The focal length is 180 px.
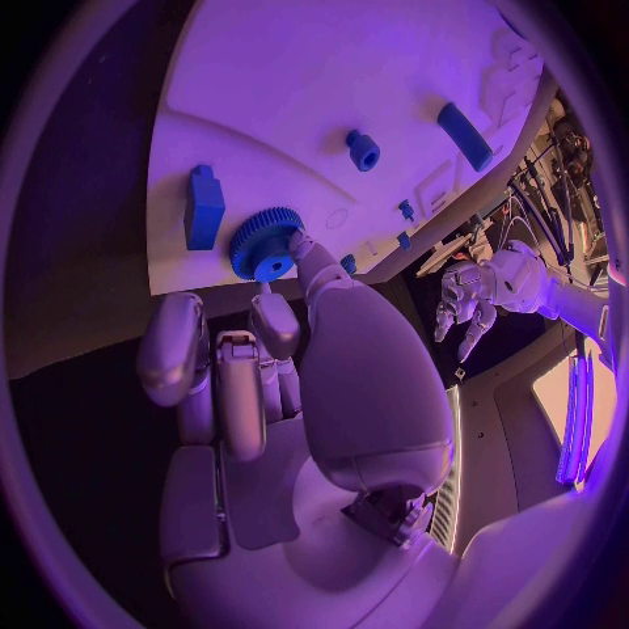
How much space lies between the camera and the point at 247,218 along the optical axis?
4.03 inches

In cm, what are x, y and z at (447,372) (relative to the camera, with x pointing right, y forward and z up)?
(194.0, 198.0, -66.1)

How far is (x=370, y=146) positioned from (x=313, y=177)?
1.75 inches

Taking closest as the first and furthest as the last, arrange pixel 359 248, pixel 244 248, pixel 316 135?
pixel 316 135 < pixel 244 248 < pixel 359 248

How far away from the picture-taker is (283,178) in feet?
0.29

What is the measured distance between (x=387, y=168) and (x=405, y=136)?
2.4 cm

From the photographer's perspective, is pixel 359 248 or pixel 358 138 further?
pixel 359 248

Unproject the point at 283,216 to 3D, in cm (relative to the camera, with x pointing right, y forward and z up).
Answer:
(-1.7, 10.9, 5.2)

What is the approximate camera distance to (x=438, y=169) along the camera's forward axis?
13.8 centimetres

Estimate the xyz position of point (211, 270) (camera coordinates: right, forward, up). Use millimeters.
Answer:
(-78, 125, 28)

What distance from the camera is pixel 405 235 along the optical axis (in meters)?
0.27

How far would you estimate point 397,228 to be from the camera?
0.24 meters

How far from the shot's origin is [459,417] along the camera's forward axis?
157.6 centimetres

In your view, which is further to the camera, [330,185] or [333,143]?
[330,185]

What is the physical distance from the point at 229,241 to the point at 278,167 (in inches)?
2.14

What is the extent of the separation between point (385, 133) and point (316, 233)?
9.5cm

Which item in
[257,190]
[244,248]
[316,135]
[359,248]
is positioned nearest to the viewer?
[316,135]

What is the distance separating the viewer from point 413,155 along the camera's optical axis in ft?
0.33

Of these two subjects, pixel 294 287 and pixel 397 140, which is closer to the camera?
pixel 397 140

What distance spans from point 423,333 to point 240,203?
259.1cm

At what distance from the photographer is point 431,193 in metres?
0.17

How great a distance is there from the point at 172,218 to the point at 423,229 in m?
0.42

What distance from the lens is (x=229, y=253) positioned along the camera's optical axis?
0.12m
